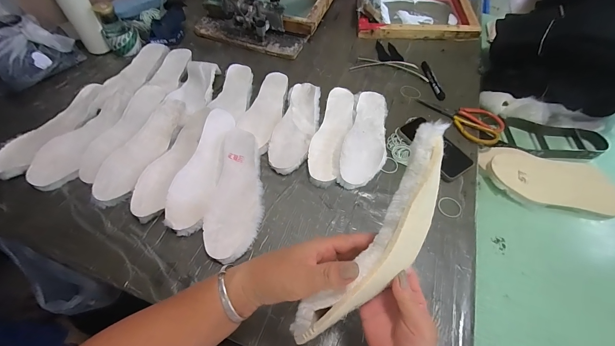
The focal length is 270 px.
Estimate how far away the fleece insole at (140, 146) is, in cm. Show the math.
Edges: (183, 101), (96, 199)
Real span: about 27.5 cm
Apparent span = sqrt((183 - 96)^2 + (199 - 101)^2) = 131 px
Distance from the camera = focal length * real span / apparent span = 270 * 27.5 / 131 = 56.7 cm
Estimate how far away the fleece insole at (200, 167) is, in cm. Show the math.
Edges: (222, 109), (178, 235)
Real span: about 26.6 cm
Apparent span = sqrt((222 - 178)^2 + (235 - 109)^2) = 133 px
Distance from the camera = focal length * real span / apparent span = 270 * 26.6 / 133 = 54.0 cm
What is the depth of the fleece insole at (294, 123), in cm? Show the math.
Edges: (312, 85), (278, 173)
Real span: about 22.0 cm
Apparent span = sqrt((312 - 278)^2 + (173 - 85)^2) = 94 px
Distance from the camera = focal length * real span / apparent span = 270 * 22.0 / 94 = 63.2 cm
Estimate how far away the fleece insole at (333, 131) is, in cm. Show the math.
Edges: (344, 88), (316, 185)
Real span: about 22.6 cm
Apparent span = sqrt((344 - 316)^2 + (185 - 88)^2) = 101 px
Distance from the camera = focal length * real span / apparent span = 270 * 22.6 / 101 = 60.4 cm
